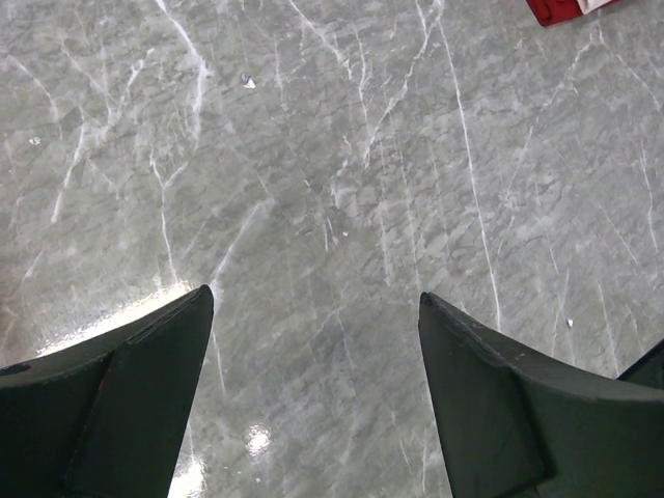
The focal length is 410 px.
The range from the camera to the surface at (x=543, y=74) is 0.450 m.
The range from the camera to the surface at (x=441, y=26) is 0.427 m.
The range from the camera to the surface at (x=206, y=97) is 0.351 m.
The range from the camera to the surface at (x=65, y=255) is 0.303 m.
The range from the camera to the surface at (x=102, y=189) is 0.317 m.
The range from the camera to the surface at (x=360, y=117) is 0.384 m.
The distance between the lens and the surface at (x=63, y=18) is 0.333 m.
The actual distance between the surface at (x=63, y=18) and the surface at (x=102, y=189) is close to 0.151 m.
